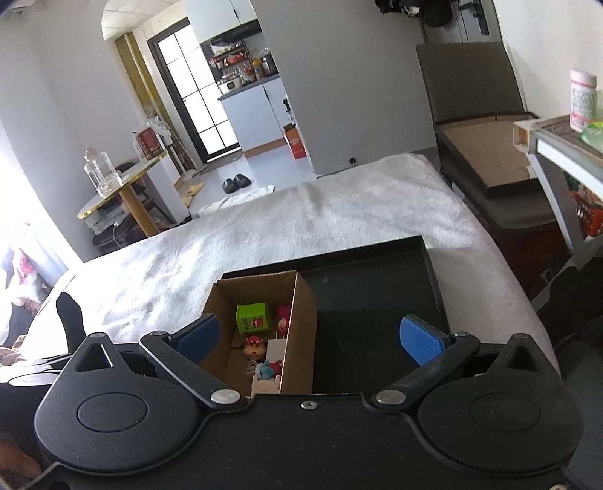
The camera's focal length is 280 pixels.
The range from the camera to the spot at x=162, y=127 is 286.4 centimetres.
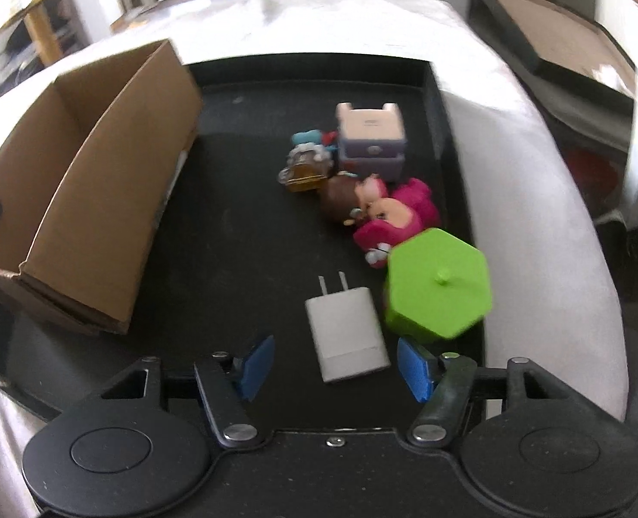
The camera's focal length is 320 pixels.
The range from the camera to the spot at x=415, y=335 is 15.4 centimetres.
